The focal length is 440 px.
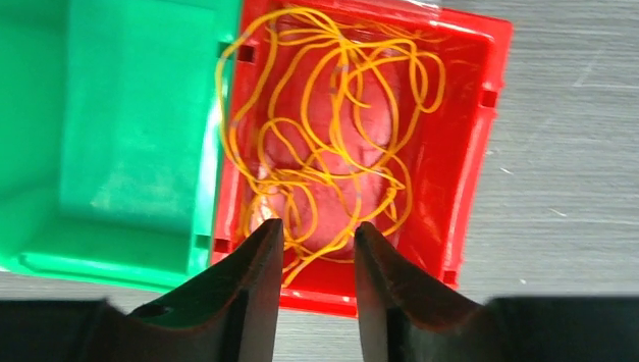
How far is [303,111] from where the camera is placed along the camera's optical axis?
268 mm

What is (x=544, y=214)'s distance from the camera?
0.29 meters

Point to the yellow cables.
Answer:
(326,130)

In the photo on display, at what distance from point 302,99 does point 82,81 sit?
0.434ft

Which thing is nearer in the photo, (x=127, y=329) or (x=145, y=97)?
(x=127, y=329)

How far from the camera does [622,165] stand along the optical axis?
289 mm

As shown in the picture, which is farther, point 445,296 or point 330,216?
point 330,216

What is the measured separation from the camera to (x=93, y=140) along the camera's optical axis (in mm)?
272

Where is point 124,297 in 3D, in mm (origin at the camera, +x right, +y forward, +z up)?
(-132, 299, -79)

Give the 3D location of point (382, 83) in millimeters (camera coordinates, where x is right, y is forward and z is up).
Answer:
(38, 261, 58)

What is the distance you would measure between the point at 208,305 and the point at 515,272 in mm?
279

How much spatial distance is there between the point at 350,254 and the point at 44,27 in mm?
217

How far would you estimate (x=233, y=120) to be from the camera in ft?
0.64

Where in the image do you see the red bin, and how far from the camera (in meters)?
(475, 160), 0.206 meters

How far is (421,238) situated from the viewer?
24.4 cm

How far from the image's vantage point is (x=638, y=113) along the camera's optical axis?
281 mm

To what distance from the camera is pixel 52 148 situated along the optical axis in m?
0.26

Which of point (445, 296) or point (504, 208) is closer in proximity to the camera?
point (445, 296)

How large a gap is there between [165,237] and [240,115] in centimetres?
12.5
